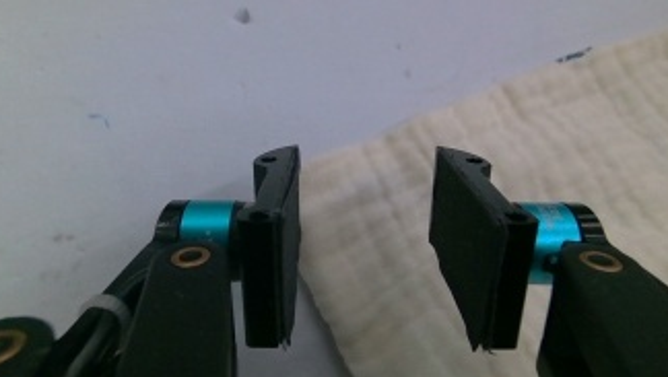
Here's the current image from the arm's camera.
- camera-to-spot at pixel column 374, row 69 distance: 150 mm
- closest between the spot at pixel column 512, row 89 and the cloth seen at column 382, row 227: the cloth seen at column 382, row 227
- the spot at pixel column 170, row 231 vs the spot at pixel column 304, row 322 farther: the spot at pixel column 304, row 322
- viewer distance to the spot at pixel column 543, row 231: 79 mm
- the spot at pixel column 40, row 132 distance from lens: 117 mm
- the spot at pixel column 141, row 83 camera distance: 130 mm
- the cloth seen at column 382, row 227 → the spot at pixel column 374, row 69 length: 57 mm
